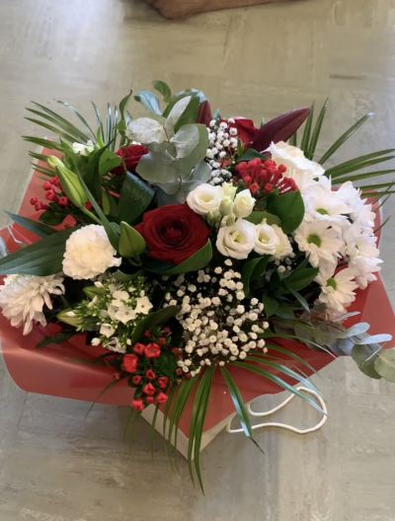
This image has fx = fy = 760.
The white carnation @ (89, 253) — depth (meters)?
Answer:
around 0.752 meters
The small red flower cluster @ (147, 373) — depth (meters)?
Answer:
around 0.785 meters
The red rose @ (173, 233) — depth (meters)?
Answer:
around 0.750 meters
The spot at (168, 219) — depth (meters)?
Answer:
around 0.755 meters
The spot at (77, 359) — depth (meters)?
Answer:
around 0.838 meters
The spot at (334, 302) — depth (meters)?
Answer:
around 0.822 meters
